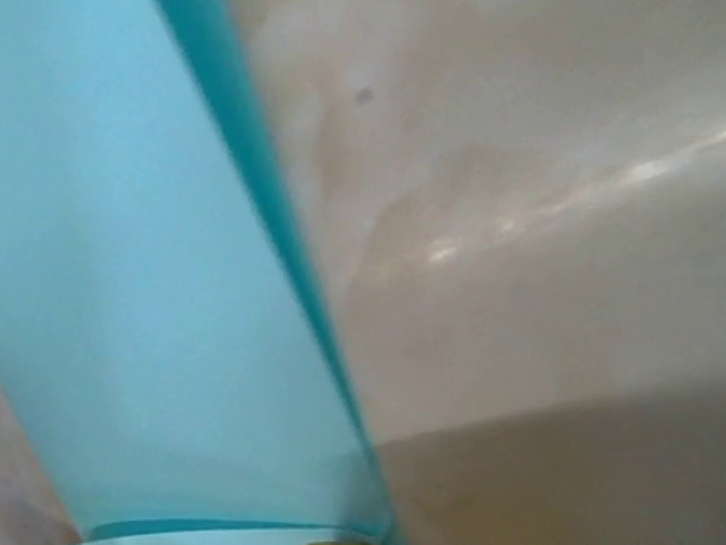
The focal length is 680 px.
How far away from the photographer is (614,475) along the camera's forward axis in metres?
0.062

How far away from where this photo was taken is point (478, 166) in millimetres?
62

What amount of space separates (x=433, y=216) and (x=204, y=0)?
3.7cm

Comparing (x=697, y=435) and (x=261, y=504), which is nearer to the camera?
(x=697, y=435)

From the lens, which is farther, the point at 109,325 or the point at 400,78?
the point at 109,325

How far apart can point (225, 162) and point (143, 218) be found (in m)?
0.017

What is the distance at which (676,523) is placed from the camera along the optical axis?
0.196ft

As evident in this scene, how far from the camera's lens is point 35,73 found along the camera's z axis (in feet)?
0.308

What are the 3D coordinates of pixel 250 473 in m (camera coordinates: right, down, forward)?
(-0.016, 0.029, 0.094)

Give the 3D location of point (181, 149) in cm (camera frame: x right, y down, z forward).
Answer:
(-2.2, -1.5, 8.2)

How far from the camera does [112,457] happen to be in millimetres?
123

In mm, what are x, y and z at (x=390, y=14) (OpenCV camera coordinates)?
(2, -23, 64)

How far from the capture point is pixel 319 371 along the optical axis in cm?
8.0

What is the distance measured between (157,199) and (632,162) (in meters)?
0.058

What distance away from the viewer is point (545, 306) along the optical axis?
0.062 meters

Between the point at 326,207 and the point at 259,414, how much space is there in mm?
30

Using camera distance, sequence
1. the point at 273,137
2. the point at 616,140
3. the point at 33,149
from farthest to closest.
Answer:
the point at 33,149 > the point at 273,137 > the point at 616,140

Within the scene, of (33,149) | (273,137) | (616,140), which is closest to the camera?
(616,140)

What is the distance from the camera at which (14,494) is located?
17.3 cm

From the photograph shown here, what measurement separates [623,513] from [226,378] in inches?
2.01

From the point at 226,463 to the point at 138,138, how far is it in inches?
1.85

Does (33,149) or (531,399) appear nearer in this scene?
(531,399)

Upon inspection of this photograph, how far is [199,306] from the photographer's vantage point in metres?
0.089
